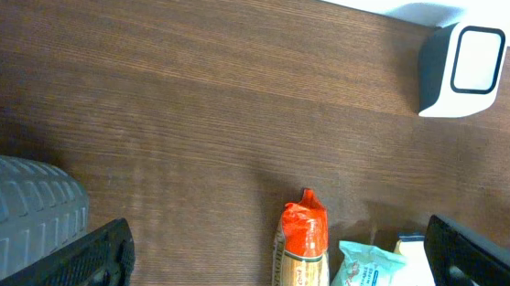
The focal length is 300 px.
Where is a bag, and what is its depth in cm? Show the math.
Pixel: (301, 241)
Opposite edges: (275, 240), (328, 240)
Apparent span = 328 - 275 = 53 px
True span ≈ 6.2 cm
Depth = focal length · true span / apparent span = 300 · 6.2 / 53 = 35.1 cm
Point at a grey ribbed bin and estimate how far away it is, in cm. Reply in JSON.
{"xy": [37, 197], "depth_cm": 23.1}
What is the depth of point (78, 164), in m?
0.344
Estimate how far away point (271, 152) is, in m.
0.396
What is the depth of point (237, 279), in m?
0.368
